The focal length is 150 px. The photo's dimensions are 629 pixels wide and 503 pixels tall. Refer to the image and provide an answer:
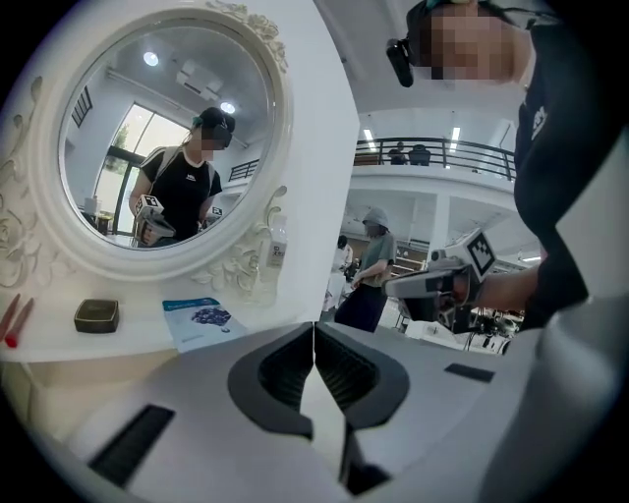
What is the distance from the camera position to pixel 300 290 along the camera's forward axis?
0.661 m

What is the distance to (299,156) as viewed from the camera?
18.15 inches

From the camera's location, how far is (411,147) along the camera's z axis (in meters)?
2.569

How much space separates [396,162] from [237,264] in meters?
3.597

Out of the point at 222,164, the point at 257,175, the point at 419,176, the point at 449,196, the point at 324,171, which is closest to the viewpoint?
the point at 222,164

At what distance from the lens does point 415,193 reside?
2.248m

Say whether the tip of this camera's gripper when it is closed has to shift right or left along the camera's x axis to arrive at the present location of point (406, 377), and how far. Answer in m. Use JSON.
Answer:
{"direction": "right", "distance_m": 0.030}

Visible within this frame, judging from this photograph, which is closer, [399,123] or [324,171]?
[324,171]

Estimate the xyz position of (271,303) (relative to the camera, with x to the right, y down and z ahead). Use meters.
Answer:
(-0.108, 0.134, 0.361)

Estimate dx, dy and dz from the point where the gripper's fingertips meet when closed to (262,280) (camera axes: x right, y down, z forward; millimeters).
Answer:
(-129, 17, 227)

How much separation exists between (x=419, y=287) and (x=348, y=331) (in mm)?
156

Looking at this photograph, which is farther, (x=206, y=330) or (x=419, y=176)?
(x=419, y=176)

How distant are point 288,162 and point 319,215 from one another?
0.958 feet

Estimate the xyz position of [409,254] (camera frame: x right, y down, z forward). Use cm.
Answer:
(353.3, 15.6, 498.5)

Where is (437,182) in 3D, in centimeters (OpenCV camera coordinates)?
(213.1, -118.5, 199.9)

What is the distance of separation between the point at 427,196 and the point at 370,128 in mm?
3378

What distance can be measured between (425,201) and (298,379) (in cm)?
339.3

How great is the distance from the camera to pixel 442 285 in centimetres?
17.3

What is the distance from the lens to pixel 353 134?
83.6cm

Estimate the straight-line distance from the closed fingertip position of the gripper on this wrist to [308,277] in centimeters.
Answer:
59.4

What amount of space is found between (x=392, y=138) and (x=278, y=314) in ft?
13.336

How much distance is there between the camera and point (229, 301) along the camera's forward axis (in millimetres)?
319

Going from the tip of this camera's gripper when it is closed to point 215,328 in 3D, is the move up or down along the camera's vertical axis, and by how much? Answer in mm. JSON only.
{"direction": "down", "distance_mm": 76}

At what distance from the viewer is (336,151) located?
68.1 cm

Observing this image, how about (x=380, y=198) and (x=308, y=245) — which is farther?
(x=380, y=198)

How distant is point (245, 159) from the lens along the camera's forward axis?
12.67 inches

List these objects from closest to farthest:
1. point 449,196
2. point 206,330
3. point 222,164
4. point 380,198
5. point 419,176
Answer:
point 206,330 < point 222,164 < point 449,196 < point 419,176 < point 380,198
